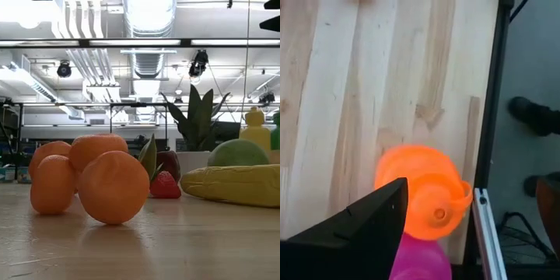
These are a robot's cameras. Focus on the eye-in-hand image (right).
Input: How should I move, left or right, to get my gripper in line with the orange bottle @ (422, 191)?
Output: Left.
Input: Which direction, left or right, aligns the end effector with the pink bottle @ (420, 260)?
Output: Left.
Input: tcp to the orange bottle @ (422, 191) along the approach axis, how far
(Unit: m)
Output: 0.039 m.
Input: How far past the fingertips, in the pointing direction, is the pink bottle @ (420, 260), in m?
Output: 0.063 m.
